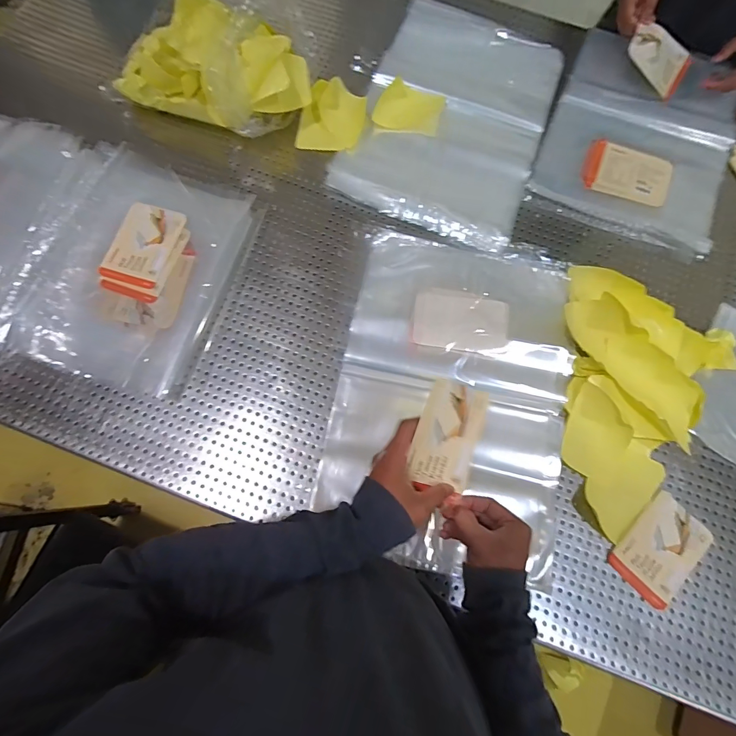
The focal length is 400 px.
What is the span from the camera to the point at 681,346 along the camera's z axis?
1.915 ft

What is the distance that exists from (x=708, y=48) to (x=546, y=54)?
1.050 ft

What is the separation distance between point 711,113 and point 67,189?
3.569ft

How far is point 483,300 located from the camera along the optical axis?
1.889 ft

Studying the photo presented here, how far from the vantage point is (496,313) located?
1.860 feet

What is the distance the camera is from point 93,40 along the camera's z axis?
822 mm

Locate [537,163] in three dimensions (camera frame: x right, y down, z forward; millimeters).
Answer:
(288, -348, 685)

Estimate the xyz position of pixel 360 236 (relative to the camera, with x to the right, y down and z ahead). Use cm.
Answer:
(-1.2, -20.8, 63.8)

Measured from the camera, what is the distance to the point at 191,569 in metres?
0.350

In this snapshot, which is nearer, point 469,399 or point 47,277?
point 469,399

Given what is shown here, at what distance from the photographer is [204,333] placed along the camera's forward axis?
57.4cm

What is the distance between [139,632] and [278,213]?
1.840 feet

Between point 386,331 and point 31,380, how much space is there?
48.9 centimetres

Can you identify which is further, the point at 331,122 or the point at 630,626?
the point at 331,122

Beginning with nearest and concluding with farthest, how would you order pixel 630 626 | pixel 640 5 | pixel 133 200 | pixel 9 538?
pixel 630 626 → pixel 133 200 → pixel 640 5 → pixel 9 538

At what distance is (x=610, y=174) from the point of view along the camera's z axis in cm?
68.1

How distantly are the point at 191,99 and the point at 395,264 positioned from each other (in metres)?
0.424

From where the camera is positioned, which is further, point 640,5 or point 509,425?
point 640,5

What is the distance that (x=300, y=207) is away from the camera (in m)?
0.653

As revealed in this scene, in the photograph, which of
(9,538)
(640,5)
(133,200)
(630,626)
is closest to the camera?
(630,626)

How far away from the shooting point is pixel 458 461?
17.69 inches

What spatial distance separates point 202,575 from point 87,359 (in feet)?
1.201

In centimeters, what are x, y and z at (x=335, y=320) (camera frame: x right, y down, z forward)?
(-4.9, -7.2, 60.8)
